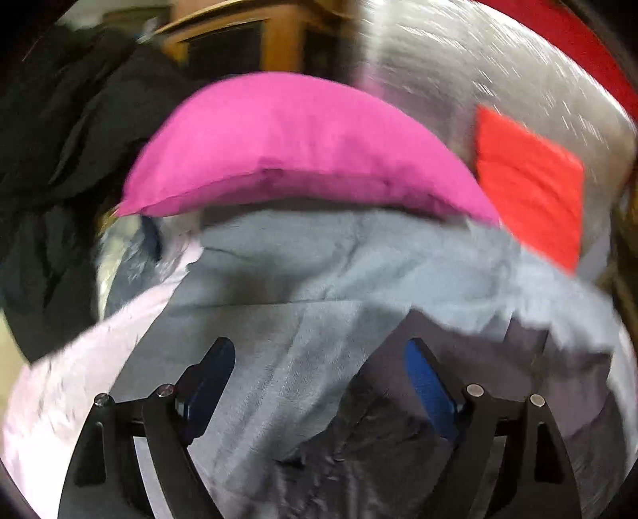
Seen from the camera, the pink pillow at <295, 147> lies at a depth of 17.2 cm.
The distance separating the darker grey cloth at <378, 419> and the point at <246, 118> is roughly 27.4 cm.
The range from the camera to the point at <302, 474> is 15.0 cm.
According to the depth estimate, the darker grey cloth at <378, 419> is 18.0 cm from the camera.
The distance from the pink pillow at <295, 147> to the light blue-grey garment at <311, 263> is 14.8 cm.
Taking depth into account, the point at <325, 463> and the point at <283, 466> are 3.4 cm apart.
